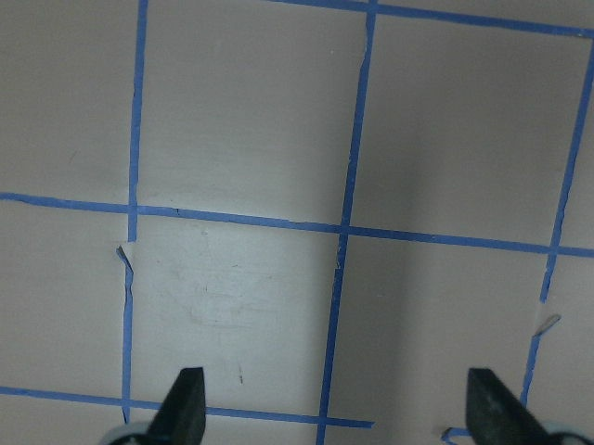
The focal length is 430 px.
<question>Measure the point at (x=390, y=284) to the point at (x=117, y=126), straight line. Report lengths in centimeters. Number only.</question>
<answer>35.6</answer>
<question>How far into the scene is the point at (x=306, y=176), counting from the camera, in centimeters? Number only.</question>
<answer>48.3</answer>
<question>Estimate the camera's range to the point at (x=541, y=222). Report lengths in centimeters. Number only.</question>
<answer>49.0</answer>
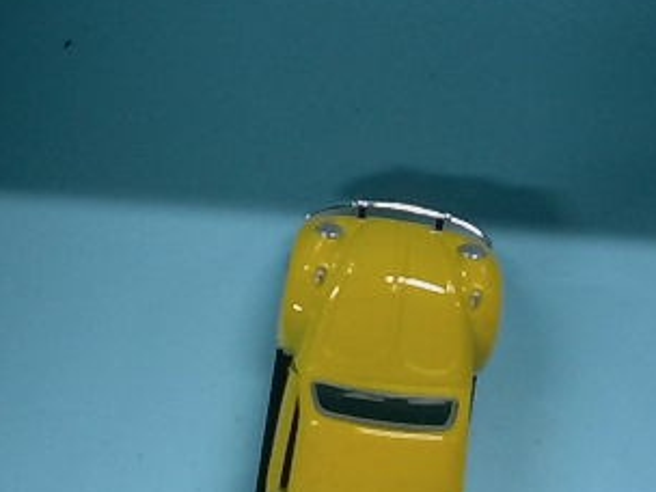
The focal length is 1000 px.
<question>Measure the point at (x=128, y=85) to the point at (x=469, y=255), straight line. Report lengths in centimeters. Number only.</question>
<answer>8.6</answer>
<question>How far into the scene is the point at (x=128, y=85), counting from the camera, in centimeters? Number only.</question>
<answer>23.0</answer>
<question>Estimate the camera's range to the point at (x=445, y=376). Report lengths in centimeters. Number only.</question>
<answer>20.1</answer>
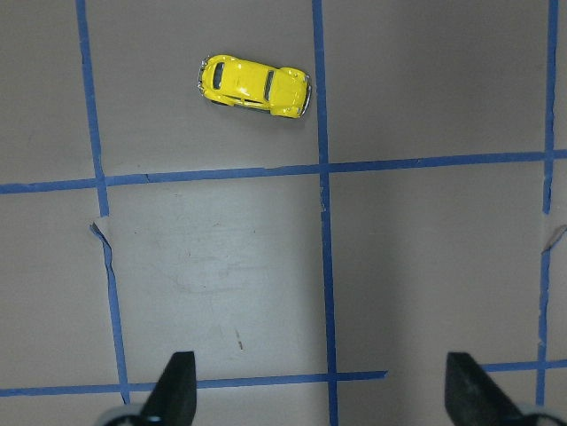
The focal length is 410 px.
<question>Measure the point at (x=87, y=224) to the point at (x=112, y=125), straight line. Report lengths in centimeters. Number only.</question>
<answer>11.2</answer>
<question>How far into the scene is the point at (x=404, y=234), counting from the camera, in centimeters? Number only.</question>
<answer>45.4</answer>
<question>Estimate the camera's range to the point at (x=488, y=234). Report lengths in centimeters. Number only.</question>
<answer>45.3</answer>
